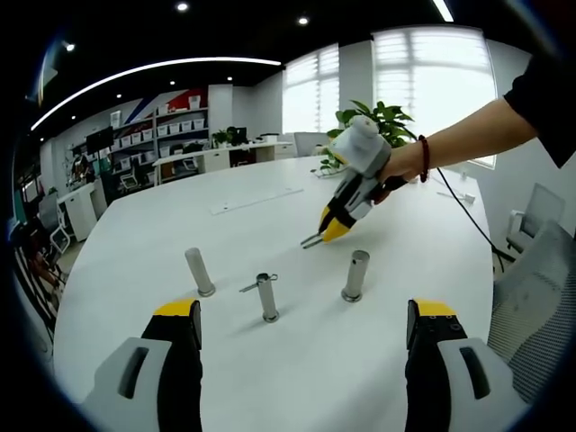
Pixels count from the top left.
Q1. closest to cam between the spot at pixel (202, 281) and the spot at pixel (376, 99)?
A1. the spot at pixel (202, 281)

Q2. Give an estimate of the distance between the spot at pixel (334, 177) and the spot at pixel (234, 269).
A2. 615mm

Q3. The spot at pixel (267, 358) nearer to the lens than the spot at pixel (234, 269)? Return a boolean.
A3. true

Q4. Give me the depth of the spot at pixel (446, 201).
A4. 557mm

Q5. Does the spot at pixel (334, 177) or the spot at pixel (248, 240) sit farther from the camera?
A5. the spot at pixel (334, 177)

